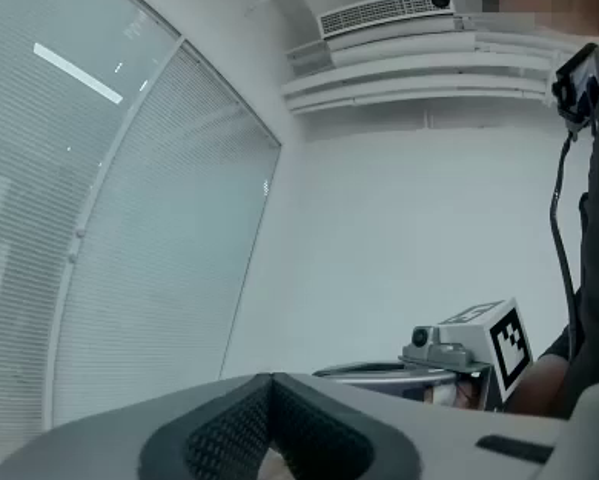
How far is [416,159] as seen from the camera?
1773 mm

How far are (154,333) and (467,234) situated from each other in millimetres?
2049

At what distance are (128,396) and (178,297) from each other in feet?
2.089

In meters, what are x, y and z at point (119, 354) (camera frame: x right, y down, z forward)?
(-0.900, 0.568, 0.873)

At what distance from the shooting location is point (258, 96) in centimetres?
174.2

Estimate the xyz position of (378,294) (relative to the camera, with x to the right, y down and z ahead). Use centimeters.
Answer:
(54.5, 36.4, 153.6)

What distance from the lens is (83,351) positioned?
721 mm

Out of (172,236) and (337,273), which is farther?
(337,273)

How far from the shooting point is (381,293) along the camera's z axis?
153.2cm

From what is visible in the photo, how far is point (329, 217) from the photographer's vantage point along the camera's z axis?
190.7cm

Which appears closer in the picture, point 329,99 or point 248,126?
point 248,126

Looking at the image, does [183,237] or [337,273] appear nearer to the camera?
[183,237]

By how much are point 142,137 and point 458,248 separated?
6.504ft

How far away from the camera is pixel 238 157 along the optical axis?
159.8 cm

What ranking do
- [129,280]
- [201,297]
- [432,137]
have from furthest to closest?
[432,137], [201,297], [129,280]

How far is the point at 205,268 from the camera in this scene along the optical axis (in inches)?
54.14

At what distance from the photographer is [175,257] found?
46.81 inches

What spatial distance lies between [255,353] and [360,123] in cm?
226.6

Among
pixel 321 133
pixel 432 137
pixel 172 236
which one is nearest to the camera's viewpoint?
pixel 172 236

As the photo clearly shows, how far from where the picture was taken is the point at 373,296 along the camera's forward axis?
5.065 ft

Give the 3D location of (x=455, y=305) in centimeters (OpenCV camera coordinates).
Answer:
(100.0, 39.2, 132.2)

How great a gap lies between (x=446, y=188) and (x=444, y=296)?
782mm

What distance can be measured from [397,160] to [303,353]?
5.512 ft
